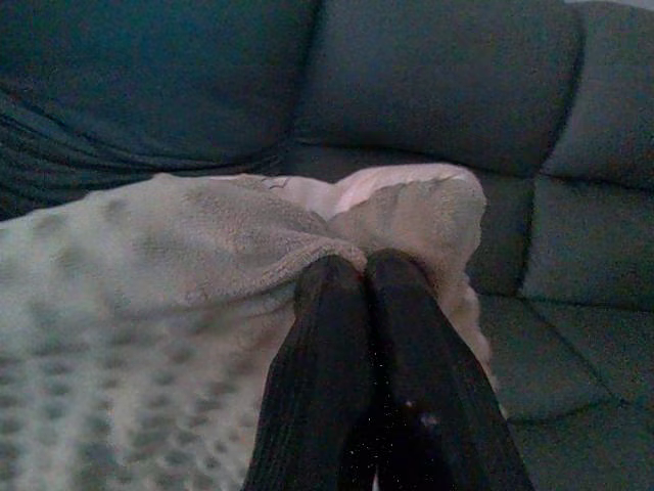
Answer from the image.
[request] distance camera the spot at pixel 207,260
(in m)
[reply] 0.101 m.
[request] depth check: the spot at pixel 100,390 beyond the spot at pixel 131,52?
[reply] Nope.
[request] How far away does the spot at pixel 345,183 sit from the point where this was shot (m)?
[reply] 0.125 m.
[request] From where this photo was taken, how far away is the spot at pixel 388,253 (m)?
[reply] 0.097 m.
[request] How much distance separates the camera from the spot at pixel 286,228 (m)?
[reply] 0.108 m.
